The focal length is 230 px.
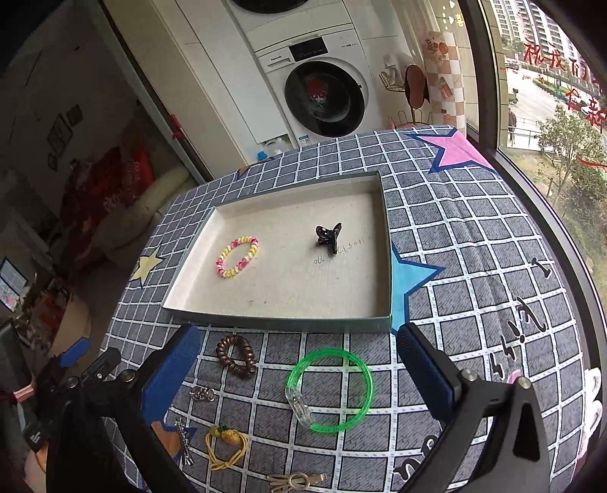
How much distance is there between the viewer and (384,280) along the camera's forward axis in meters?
0.220

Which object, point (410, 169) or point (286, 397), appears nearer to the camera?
point (286, 397)

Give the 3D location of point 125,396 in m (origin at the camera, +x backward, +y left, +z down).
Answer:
(-0.051, 0.057, 0.045)

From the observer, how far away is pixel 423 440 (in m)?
0.120

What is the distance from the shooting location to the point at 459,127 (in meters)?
0.725

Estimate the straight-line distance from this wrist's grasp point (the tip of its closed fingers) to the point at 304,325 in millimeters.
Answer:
78

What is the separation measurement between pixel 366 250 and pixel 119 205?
2056 mm

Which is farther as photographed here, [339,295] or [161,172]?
[161,172]

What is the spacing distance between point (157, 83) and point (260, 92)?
2.060 ft

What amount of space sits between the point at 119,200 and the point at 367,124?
2052 millimetres

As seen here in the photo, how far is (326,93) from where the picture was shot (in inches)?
40.21

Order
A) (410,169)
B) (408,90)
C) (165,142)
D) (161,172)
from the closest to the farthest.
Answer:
(410,169), (408,90), (165,142), (161,172)

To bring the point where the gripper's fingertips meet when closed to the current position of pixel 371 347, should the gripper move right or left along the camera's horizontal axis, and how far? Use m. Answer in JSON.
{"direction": "right", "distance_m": 0.065}

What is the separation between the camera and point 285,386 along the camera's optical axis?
0.639 ft

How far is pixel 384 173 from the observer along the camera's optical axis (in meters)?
0.331

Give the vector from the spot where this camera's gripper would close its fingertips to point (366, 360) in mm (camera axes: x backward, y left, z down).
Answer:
(-54, -59, 52)

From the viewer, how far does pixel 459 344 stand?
155 mm

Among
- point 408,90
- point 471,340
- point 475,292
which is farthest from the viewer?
point 408,90

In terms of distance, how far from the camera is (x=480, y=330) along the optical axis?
15.3 centimetres

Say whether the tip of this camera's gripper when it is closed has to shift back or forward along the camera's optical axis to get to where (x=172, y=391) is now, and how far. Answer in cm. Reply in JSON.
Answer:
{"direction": "back", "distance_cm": 5.8}

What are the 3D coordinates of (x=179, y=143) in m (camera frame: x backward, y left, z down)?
(-1.121, 0.690, -0.676)

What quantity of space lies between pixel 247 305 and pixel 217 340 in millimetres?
57

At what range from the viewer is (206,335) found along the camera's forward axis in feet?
0.870

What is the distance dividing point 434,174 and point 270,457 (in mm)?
405

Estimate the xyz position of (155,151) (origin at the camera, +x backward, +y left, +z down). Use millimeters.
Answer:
(-1337, 1030, -785)

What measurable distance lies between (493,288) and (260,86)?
4.870 feet

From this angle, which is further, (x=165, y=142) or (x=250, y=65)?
(x=165, y=142)
